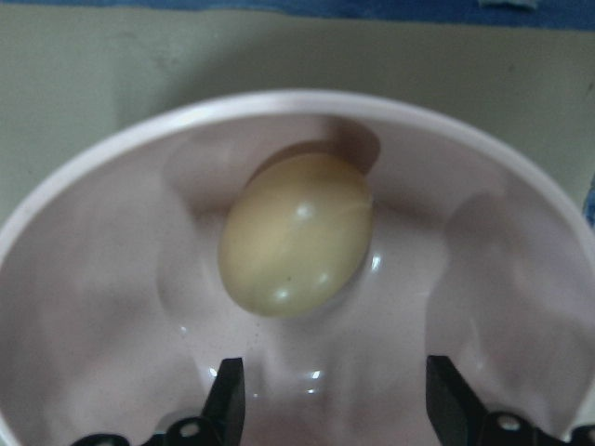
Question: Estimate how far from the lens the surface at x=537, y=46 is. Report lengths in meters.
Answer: 0.136 meters

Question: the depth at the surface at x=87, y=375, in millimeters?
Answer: 130 millimeters

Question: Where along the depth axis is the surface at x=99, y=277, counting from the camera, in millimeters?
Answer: 130 millimeters

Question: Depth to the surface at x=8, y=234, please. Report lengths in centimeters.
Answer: 8.0 centimeters

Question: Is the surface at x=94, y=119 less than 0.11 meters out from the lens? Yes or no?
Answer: No

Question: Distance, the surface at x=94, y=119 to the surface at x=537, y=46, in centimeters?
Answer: 14.4 centimeters

